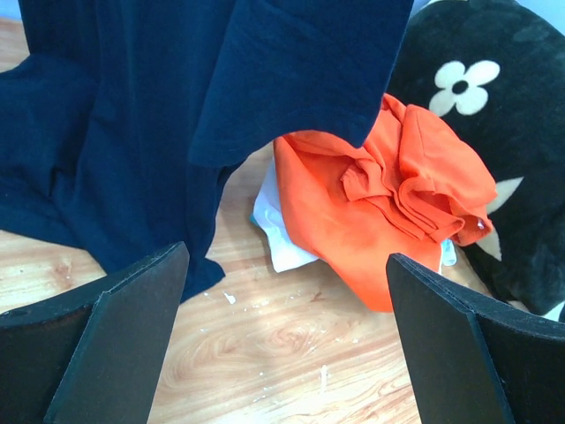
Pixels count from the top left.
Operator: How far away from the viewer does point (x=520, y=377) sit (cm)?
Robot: Roughly 6.4 cm
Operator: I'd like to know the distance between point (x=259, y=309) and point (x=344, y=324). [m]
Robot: Roughly 0.115 m
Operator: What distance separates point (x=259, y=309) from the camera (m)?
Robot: Roughly 0.400 m
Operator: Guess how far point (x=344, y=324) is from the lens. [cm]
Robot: Roughly 43.8 cm
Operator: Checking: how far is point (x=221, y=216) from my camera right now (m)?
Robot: Roughly 0.452 m
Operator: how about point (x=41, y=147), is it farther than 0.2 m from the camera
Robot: Yes
